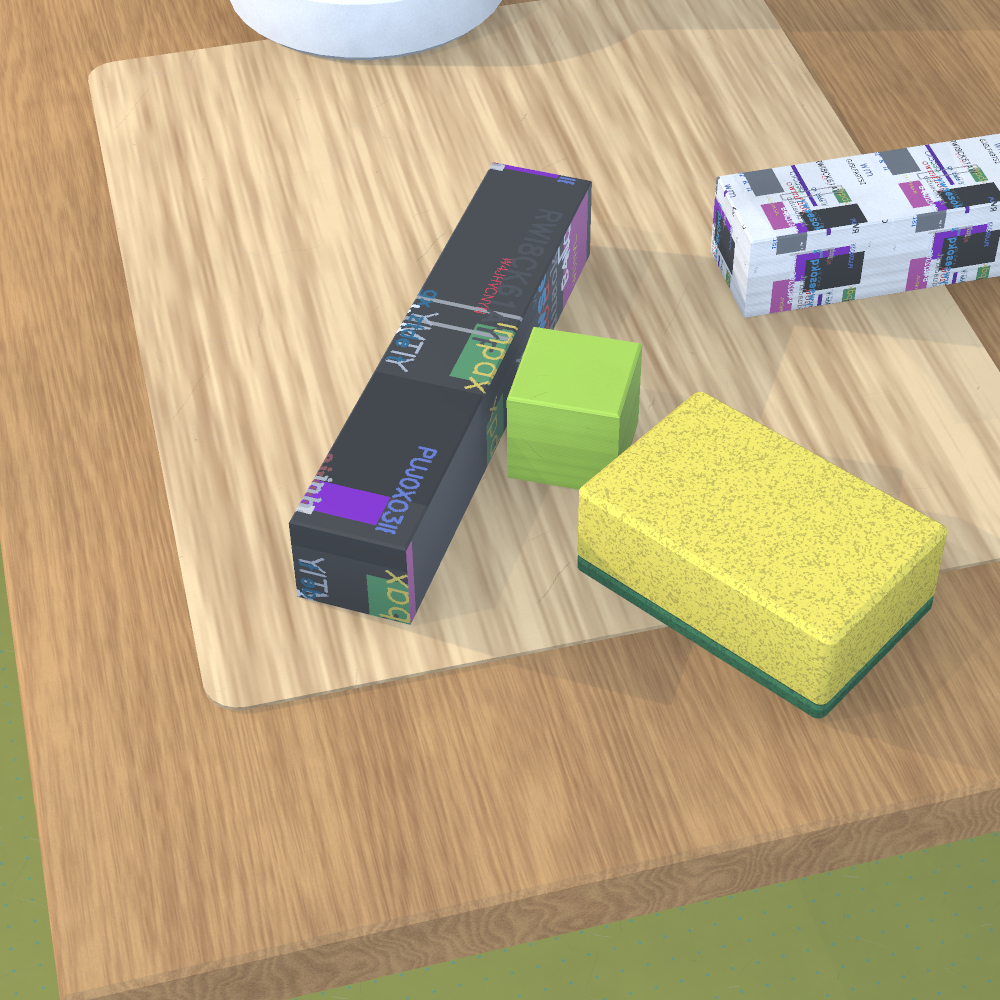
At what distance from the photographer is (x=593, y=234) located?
828 mm

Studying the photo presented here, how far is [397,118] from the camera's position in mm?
887

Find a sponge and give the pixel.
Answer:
(759, 551)

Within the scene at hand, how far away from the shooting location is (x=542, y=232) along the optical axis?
2.523ft

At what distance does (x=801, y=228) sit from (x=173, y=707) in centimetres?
29.7

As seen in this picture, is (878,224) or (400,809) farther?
(878,224)

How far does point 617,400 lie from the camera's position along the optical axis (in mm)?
700

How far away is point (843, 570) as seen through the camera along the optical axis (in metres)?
0.644

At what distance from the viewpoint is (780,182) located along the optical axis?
0.789 m

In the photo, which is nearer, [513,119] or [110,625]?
[110,625]

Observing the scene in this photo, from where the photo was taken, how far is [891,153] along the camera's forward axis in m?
0.802

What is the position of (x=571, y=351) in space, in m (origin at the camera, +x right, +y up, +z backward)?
(0.025, 0.052, -0.718)

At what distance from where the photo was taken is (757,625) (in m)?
0.644

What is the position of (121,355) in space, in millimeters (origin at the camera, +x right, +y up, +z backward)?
(-145, 55, -781)

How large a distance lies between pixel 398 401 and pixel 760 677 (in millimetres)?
157

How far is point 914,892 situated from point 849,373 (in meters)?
0.750

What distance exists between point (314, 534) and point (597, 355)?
0.124m

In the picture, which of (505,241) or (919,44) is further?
(919,44)
